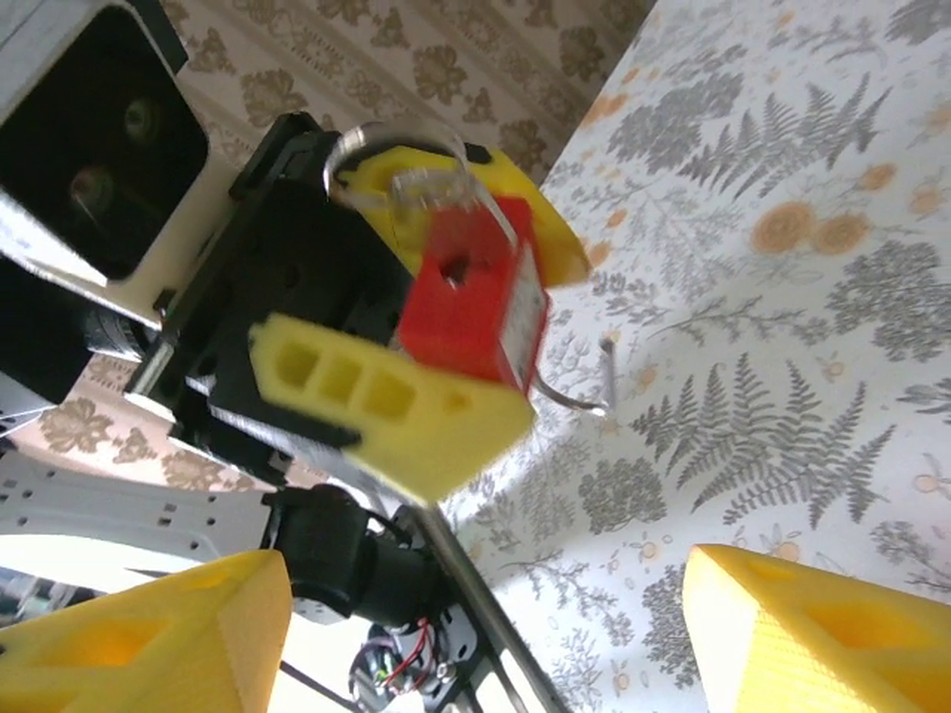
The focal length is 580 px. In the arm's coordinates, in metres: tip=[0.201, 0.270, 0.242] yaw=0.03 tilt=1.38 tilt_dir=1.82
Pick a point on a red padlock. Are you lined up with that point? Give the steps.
Red padlock: pixel (473, 320)
Going straight down, the gripper lands: below the picture
Offset right in the picture ≈ 0.011 m
Offset up in the picture ≈ 0.045 m
Picture right, in the arm's axes = (cos(yaw), sin(yaw)) = (cos(0.03), sin(0.03)) = (1.000, 0.030)
Picture up, in the arm's axes = (-sin(yaw), cos(yaw)) = (-0.030, 1.000)
Move = offset right * picture right + offset up * picture up = 0.011 * (1.000, 0.030) + 0.045 * (-0.030, 1.000) = (0.010, 0.045) m
Goal = tip + move = (0.201, 0.270) + (0.010, 0.045) = (0.211, 0.315) m
Length of the move = sqrt(0.010^2 + 0.045^2) = 0.046 m
Lined up (within 0.02 m)? 0.046 >= 0.02, so no
